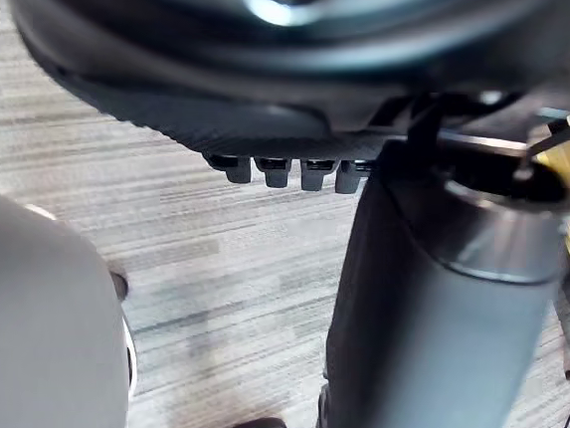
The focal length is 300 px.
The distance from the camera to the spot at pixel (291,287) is 22.7 in.
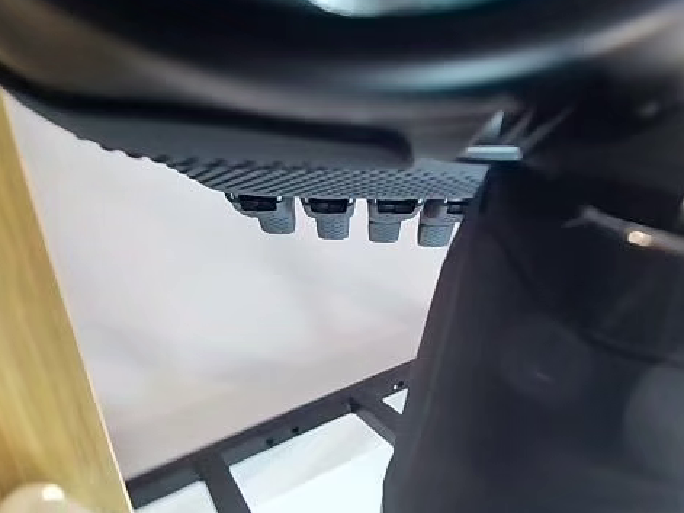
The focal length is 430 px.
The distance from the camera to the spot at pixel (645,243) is 1.7 in.
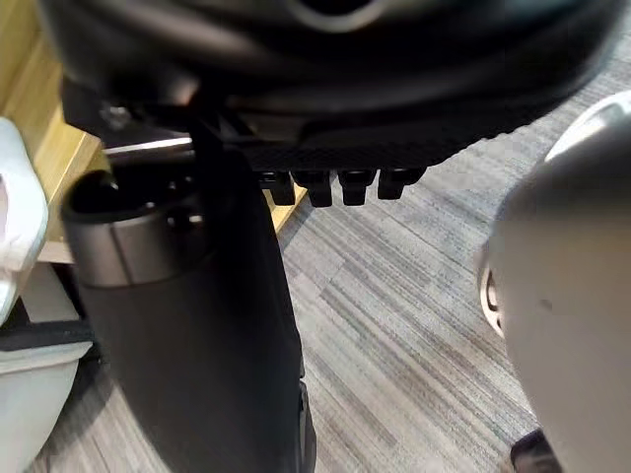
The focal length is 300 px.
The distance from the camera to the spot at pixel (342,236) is 25.8 in.
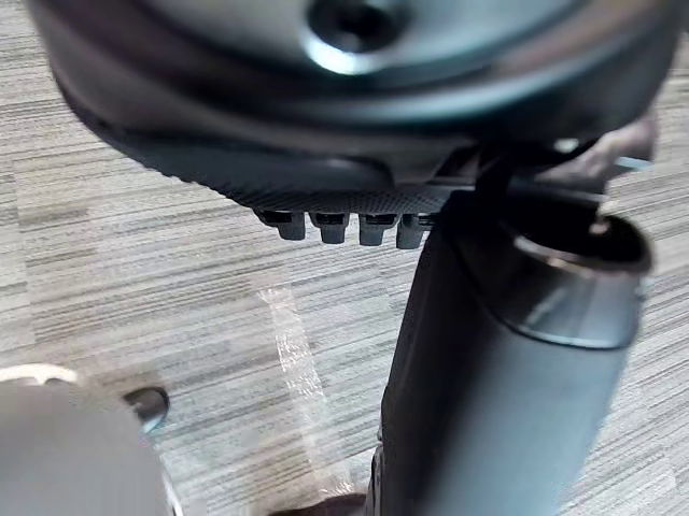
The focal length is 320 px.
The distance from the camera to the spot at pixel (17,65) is 20.5 in.
